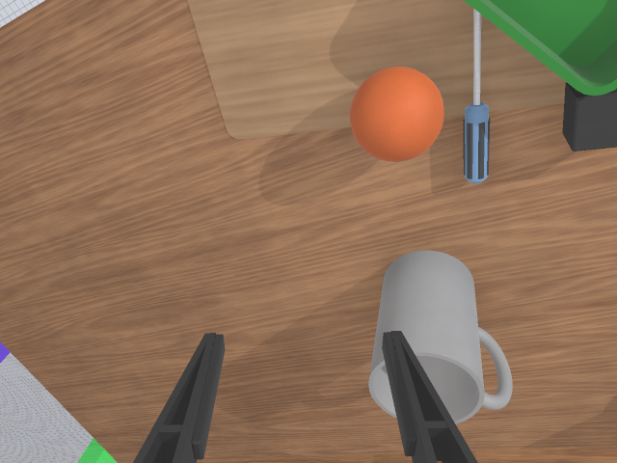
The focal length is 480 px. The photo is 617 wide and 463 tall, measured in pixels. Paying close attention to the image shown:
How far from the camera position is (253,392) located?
54.0 cm

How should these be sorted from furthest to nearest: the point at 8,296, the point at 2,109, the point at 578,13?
the point at 8,296 > the point at 2,109 > the point at 578,13

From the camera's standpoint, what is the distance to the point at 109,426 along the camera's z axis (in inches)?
25.90

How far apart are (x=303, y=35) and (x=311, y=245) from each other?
169 millimetres

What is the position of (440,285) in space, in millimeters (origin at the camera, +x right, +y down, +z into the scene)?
(96, 39, 348)

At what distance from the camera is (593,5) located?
0.868 feet

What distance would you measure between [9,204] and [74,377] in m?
0.26

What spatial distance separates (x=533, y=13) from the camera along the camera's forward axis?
10.74 inches

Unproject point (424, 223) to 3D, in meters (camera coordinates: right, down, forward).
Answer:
(0.090, -0.006, 0.370)

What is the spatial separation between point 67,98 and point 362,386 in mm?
379

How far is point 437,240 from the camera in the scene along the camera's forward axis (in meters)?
0.38

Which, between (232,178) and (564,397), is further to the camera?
(564,397)

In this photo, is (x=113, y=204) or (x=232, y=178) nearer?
(x=232, y=178)

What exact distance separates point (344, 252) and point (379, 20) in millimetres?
183

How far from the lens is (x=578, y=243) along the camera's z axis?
351 millimetres

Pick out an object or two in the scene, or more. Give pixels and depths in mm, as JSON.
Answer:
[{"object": "screwdriver", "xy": [476, 121], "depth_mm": 302}, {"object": "block", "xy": [589, 120], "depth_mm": 272}, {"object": "mug", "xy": [441, 330], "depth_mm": 311}, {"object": "ball", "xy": [396, 114], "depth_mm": 269}]

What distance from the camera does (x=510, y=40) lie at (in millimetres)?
286

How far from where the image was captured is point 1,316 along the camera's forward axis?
22.34 inches
